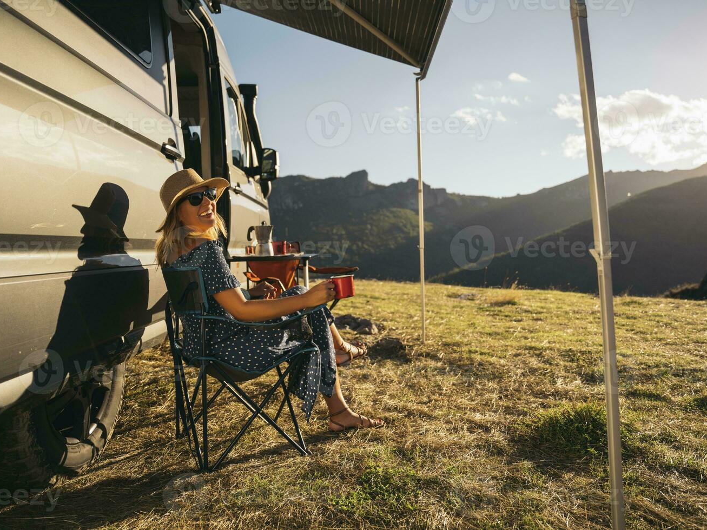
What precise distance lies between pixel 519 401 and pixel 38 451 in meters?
2.54

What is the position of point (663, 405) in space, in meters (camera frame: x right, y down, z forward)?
(1.92, 0.87, 2.61)

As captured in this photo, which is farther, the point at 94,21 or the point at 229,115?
the point at 229,115

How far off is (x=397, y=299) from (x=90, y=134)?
6374 millimetres

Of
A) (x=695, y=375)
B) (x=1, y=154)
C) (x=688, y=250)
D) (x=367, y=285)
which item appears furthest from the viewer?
(x=688, y=250)

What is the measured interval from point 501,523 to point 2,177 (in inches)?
76.6

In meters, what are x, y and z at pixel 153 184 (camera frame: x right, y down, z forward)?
(-0.98, -0.40, 2.16)

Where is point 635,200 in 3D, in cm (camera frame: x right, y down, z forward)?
(3764, -860, 5633)

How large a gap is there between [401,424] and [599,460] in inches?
39.1

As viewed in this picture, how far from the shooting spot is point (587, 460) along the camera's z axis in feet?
6.58

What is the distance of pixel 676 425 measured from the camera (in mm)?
2316

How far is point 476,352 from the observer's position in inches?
154

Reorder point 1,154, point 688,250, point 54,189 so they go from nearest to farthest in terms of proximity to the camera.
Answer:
1. point 1,154
2. point 54,189
3. point 688,250

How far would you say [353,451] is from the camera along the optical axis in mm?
2114

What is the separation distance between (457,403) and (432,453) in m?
0.73

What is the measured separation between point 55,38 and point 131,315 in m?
1.07

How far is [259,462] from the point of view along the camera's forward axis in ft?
6.78

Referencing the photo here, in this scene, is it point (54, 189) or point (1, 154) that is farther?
point (54, 189)

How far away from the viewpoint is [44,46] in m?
1.41

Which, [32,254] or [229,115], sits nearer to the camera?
[32,254]

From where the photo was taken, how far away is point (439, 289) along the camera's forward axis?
393 inches

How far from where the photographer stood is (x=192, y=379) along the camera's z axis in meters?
3.33

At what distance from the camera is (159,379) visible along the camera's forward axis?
3.19m
